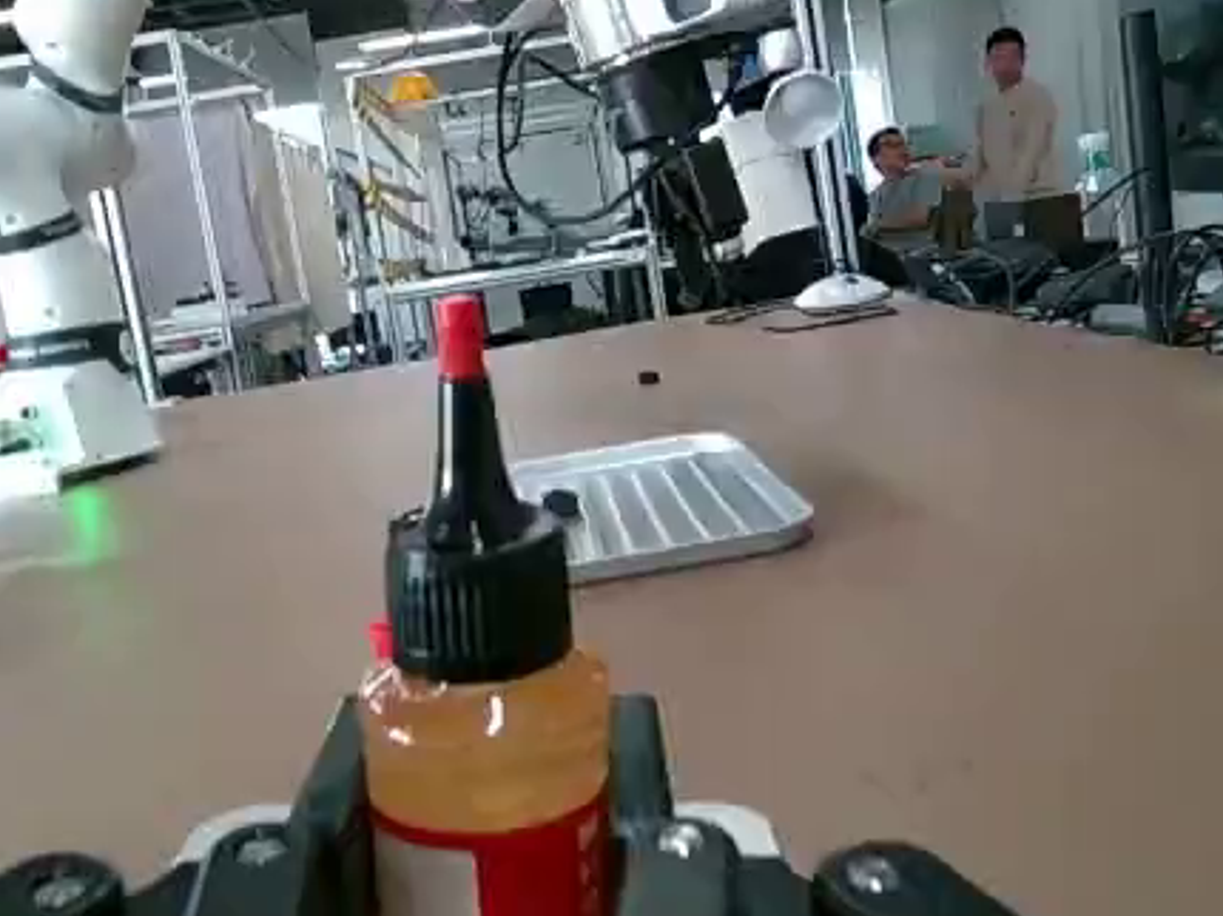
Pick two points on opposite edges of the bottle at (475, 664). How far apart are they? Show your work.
Actual size ~ 2.6 cm
Edges: (382, 664), (601, 664)
Size in the image = 601 - 382 = 219 px
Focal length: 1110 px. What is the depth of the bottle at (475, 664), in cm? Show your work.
Distance = focal length * actual size / size in the image = 1110 * 2.6 / 219 = 13.2 cm
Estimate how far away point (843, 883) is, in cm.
10.1
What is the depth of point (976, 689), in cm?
36.0
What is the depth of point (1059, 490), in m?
0.559
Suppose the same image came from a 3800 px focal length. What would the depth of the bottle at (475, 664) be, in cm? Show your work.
Distance = focal length * actual size / size in the image = 3800 * 2.6 / 219 = 45.1 cm
